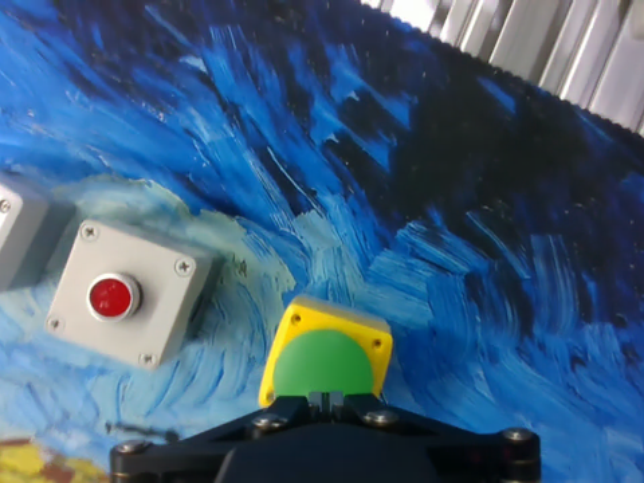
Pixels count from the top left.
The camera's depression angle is 87°.
